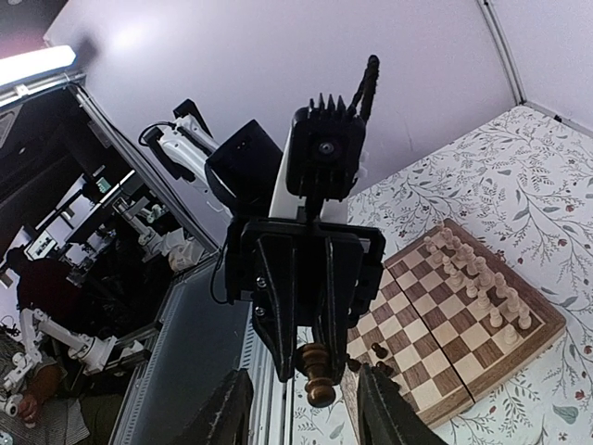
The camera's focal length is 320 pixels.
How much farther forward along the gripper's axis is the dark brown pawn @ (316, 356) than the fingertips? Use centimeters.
2.7 cm more.
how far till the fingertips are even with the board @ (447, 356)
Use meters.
0.168 m from the fingertips.
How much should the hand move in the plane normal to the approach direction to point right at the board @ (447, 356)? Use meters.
Go 0.183 m to the right and 0.206 m down.
